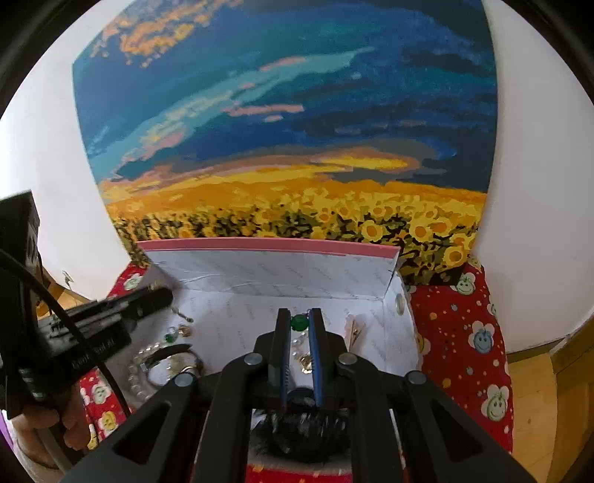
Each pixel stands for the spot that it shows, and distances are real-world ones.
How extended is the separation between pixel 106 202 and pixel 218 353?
11.20 inches

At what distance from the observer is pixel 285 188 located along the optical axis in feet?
0.645

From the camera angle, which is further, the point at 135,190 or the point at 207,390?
the point at 135,190

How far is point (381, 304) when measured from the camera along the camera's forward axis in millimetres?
221

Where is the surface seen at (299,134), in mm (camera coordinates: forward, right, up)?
(163, 1, 98)

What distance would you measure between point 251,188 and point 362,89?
0.130 m

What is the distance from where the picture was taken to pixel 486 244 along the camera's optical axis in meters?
0.230

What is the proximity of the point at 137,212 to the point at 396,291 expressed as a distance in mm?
323

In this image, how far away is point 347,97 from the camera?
13.7 cm

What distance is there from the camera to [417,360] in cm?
13.1

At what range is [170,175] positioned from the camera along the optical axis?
0.208 metres

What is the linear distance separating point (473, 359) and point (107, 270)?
0.827 meters

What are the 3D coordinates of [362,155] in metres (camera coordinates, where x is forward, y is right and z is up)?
(0.164, 0.051, 0.082)

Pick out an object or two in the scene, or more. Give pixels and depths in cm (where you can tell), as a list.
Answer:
- pink-edged raised lid [267,245]: 18.9 cm
- green bead earring [298,322]
- sunflower-field painting [282,149]: 17.4 cm
- white wall [37,186]
- red cloth [464,334]: 17.7 cm

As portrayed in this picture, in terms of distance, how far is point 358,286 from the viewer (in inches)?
8.35

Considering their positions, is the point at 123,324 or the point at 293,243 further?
the point at 293,243

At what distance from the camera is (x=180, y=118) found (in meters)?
0.165

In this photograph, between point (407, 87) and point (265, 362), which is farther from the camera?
point (407, 87)
